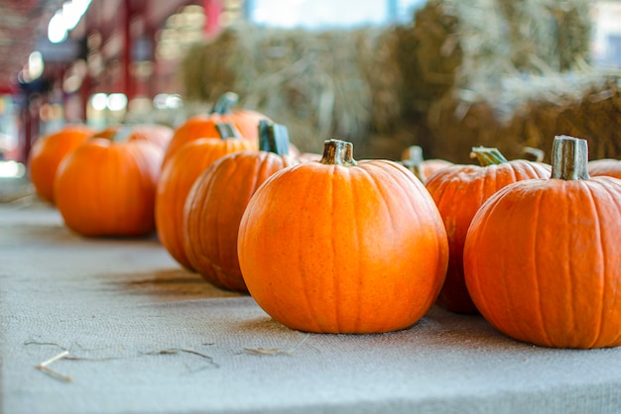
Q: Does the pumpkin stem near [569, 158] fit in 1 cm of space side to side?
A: No
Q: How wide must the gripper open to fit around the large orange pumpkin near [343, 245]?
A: 19.7 cm
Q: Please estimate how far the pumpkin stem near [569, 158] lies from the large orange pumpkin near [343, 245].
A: 22.7 cm
